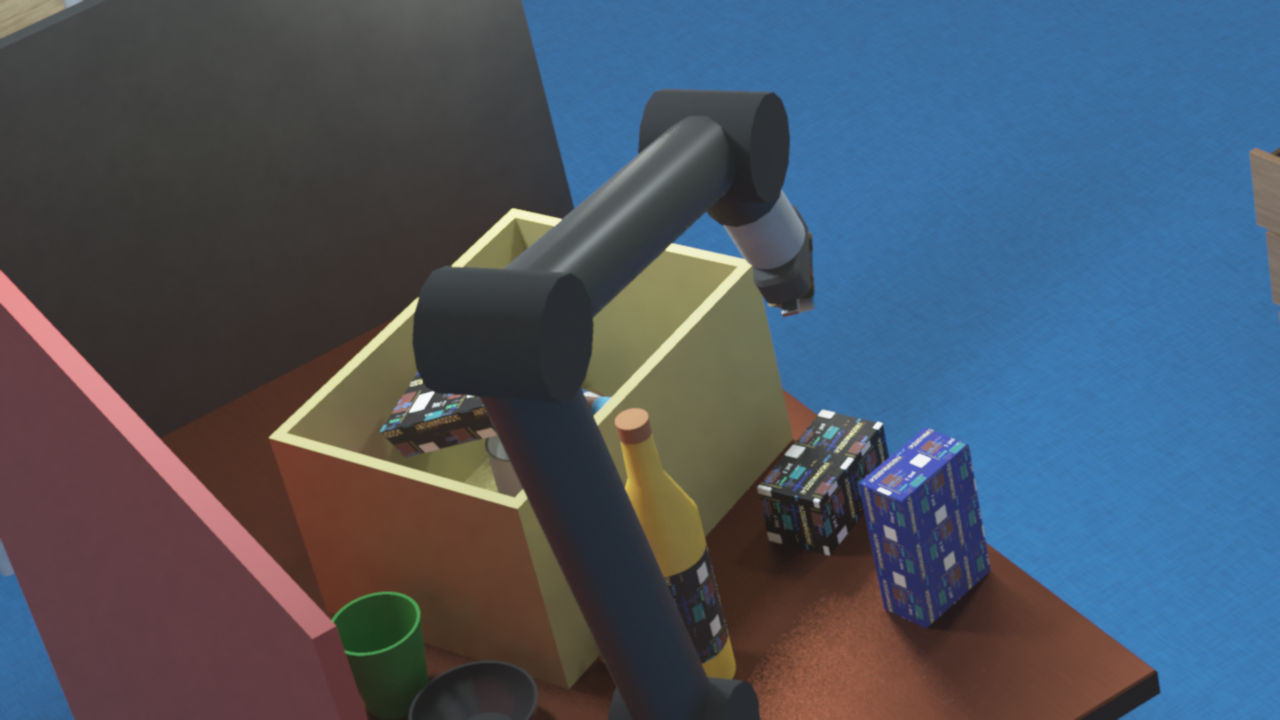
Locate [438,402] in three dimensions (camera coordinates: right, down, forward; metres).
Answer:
(-0.191, 0.040, 3.010)

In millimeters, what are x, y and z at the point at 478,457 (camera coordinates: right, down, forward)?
(-167, 101, 3273)

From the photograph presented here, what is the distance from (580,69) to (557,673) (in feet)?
8.49

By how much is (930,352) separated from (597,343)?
1.37m

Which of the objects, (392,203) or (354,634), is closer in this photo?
(354,634)

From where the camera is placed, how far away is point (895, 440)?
4430 mm

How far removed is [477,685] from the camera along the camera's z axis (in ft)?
9.73

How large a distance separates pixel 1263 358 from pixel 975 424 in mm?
410

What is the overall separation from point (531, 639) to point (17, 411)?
20.53 inches

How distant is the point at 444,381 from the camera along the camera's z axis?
2275 mm

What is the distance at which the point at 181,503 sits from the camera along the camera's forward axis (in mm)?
2479

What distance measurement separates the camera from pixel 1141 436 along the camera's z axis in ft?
14.20

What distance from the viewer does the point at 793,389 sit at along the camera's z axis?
457.3cm

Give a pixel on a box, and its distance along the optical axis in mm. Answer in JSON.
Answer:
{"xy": [822, 482], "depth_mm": 3038}

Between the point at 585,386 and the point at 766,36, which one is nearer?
the point at 585,386

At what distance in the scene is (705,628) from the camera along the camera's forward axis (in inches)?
113.63

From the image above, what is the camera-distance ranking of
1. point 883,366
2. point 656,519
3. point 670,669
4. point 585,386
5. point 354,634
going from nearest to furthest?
point 670,669 → point 656,519 → point 354,634 → point 585,386 → point 883,366

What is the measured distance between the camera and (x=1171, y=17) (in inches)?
204.21
